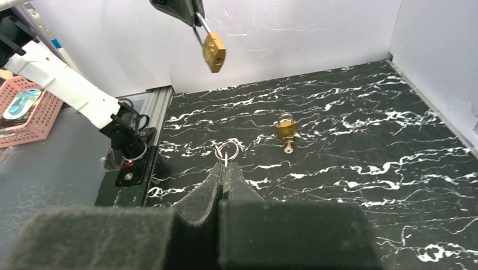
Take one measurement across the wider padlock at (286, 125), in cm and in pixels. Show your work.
Real span: about 4.9 cm
Edges: (276, 127), (296, 124)
Apparent span = sqrt((296 - 276)^2 + (127 - 124)^2) = 20 px
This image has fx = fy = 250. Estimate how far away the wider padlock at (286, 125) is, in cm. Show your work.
Distance from the camera = focal length * real span / apparent span = 250 * 4.9 / 20 = 61.2 cm
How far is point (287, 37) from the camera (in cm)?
75.0
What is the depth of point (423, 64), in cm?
64.3
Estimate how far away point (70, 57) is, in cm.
77.4
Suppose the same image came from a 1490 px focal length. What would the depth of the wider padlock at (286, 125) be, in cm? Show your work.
Distance from the camera = focal length * real span / apparent span = 1490 * 4.9 / 20 = 365.1 cm
